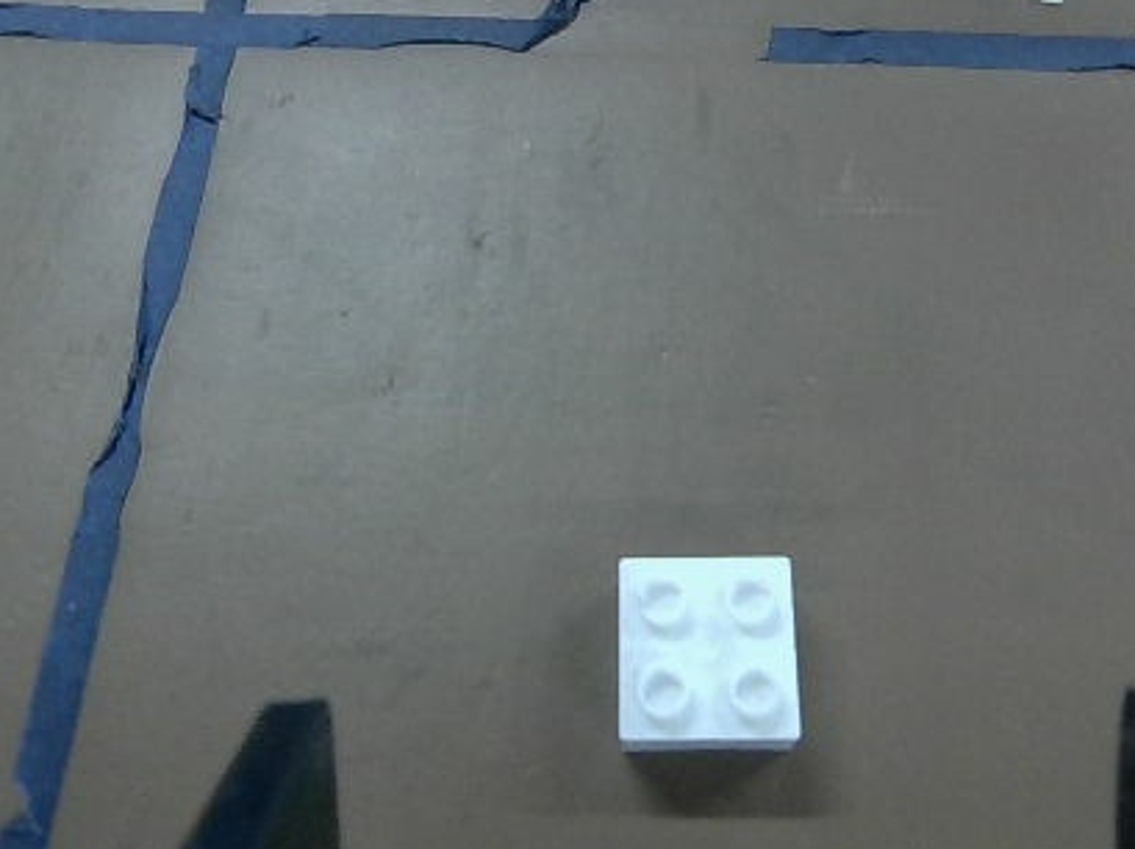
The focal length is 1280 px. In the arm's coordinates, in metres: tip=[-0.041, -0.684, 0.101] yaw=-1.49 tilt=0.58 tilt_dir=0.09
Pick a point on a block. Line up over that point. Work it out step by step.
Block: at (709, 631)
Going straight down, the gripper lands at: (699, 801)
Offset right in the image ~ 0.002 m
Offset up in the image ~ 0.027 m
Image right, in the arm's axes = (cos(yaw), sin(yaw)) = (cos(-1.49), sin(-1.49)) = (0.081, -0.997)
Image up, in the arm's axes = (-sin(yaw), cos(yaw)) = (0.997, 0.081)
Move = offset right * image right + offset up * image up = 0.002 * (0.081, -0.997) + 0.027 * (0.997, 0.081) = (0.027, 0.000) m
New position = tip + move = (-0.041, -0.684) + (0.027, 0.000) = (-0.014, -0.684) m
Length of the move = sqrt(0.027**2 + 0.000**2) = 0.027 m
Lined up to begin with (within 0.02 m)? 0.027 >= 0.02, so no
